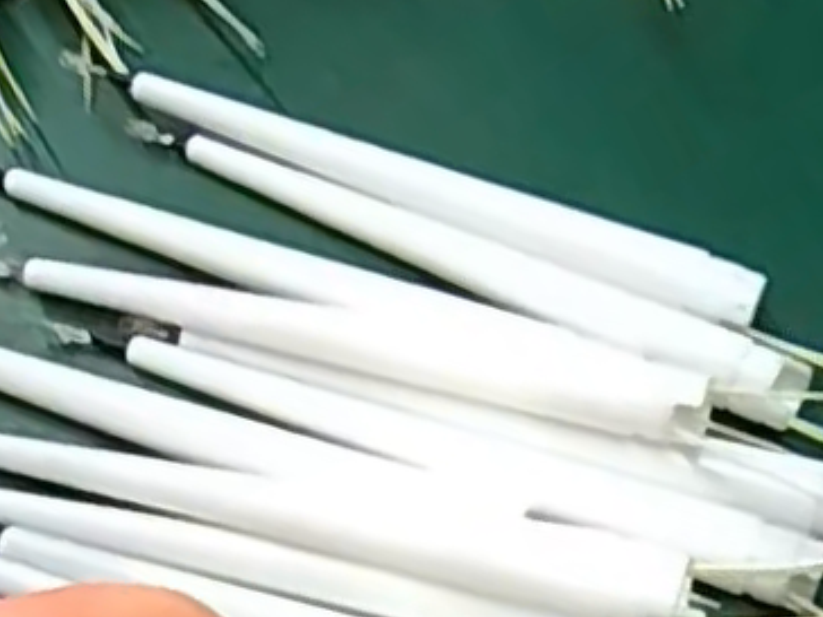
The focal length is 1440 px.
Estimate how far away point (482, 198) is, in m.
0.24
